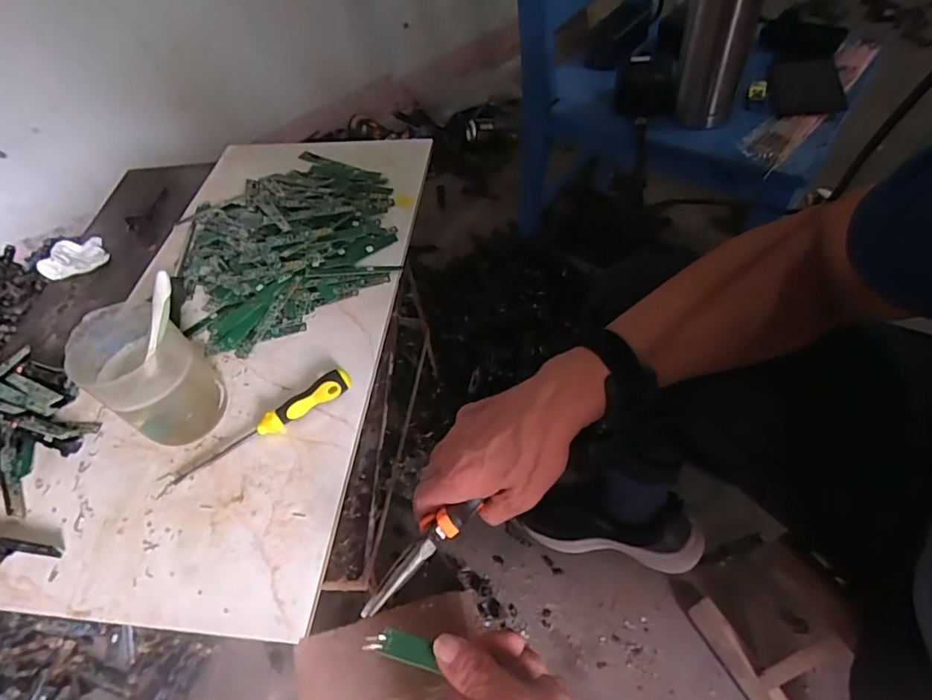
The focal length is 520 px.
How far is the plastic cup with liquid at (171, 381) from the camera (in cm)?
42.9
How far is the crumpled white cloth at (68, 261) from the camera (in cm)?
62.3
